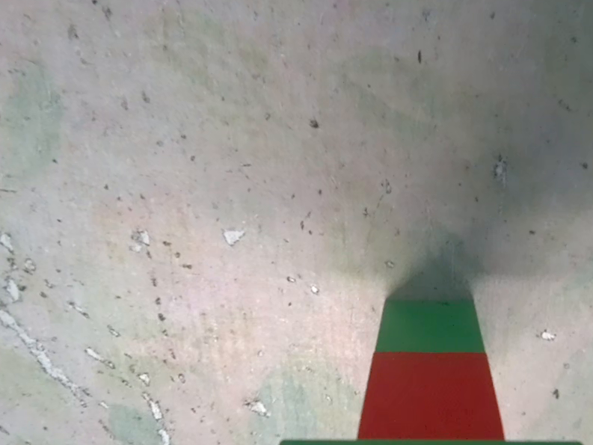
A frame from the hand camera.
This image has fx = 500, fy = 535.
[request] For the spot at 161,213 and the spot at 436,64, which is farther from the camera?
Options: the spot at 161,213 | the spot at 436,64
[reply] the spot at 161,213
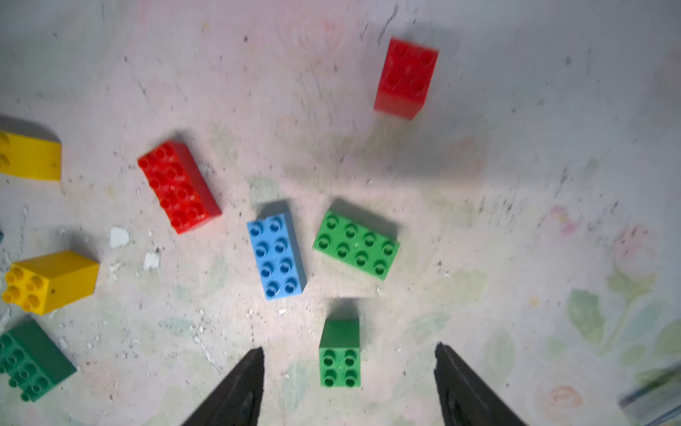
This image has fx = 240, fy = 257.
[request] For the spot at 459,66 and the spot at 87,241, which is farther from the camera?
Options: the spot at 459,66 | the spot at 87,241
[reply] the spot at 87,241
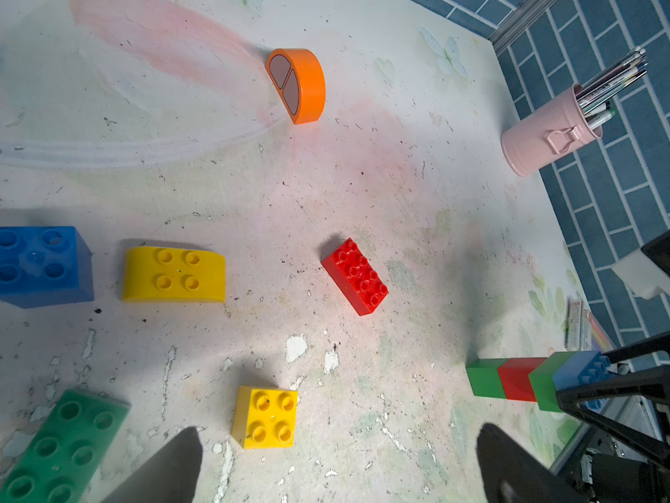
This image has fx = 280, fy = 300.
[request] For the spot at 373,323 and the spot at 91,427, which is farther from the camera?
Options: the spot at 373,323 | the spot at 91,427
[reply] the spot at 373,323
